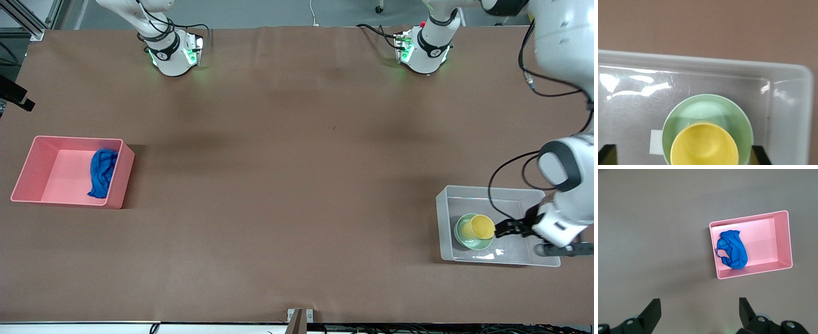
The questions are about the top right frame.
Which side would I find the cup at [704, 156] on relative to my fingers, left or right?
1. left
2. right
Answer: 2
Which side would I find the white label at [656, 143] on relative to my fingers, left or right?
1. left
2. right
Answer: 1
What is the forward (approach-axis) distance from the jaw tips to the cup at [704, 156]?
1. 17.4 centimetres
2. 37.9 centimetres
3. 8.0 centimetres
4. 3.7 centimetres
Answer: 1
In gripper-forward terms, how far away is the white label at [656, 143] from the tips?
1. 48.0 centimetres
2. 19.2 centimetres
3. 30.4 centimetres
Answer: 2
